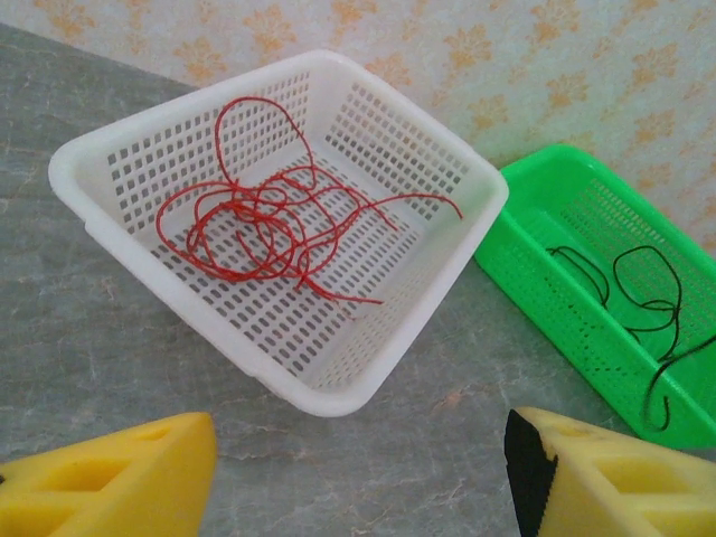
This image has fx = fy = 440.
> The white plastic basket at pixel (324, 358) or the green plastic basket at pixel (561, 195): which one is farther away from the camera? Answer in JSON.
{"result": "green plastic basket"}
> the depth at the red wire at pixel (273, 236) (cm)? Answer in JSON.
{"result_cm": 42.3}
